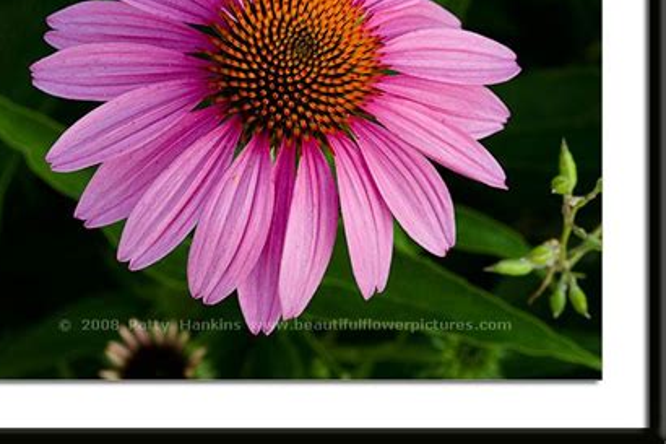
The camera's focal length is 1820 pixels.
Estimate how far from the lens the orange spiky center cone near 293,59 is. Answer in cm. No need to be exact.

Roughly 36cm.

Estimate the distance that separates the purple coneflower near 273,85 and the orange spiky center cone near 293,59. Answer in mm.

approx 6mm

